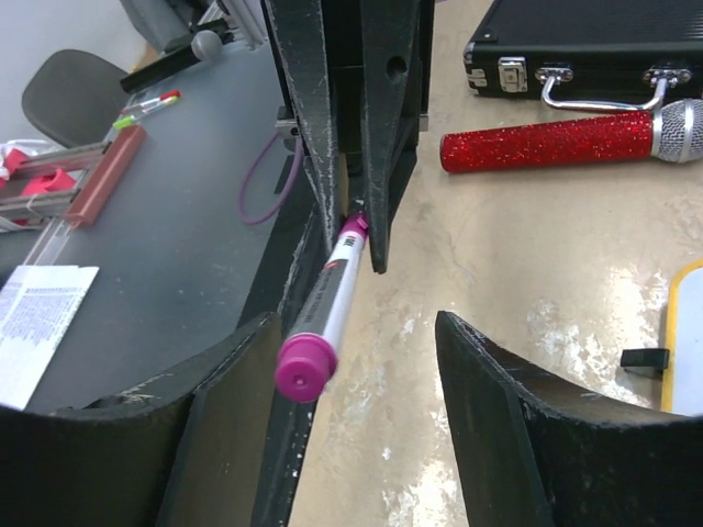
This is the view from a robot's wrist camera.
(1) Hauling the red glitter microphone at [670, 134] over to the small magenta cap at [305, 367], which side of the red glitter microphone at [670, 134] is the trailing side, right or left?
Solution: right
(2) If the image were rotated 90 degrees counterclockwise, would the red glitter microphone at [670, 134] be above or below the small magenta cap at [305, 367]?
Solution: above
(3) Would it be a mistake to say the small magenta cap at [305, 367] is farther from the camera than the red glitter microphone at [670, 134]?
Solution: yes
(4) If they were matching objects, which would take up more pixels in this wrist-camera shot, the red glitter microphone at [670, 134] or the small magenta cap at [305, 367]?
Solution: the small magenta cap
